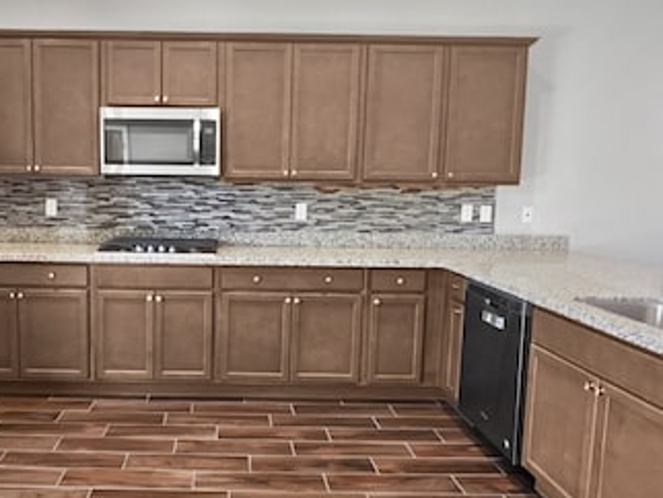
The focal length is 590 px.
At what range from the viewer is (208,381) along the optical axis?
11.4 ft

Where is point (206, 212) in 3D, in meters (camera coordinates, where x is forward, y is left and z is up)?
(3.89, 0.86, 0.24)

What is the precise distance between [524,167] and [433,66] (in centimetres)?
99

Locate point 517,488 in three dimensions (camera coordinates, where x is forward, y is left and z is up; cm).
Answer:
(283, -78, -106)

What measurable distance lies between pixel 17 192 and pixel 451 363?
2.95 metres

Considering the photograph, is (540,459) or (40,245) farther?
(40,245)

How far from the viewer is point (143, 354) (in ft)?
11.1

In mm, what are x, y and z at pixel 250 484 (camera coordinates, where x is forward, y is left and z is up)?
(2581, 374, -1036)

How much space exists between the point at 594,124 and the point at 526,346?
6.98 feet

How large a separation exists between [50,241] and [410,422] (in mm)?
2534

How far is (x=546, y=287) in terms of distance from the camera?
2814 millimetres

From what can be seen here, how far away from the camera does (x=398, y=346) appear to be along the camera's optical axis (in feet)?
12.0

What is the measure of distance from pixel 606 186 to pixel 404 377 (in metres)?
1.94

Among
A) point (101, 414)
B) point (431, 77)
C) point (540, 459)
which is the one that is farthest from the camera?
point (431, 77)

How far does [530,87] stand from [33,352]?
141 inches

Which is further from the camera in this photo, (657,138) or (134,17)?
(657,138)

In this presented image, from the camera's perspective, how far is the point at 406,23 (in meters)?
3.99

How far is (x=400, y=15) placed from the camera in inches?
156

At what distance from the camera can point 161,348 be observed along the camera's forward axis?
11.2 ft

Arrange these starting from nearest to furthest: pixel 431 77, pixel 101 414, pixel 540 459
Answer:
pixel 540 459
pixel 101 414
pixel 431 77

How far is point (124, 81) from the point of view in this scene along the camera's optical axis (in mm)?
3410

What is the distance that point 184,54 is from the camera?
136 inches
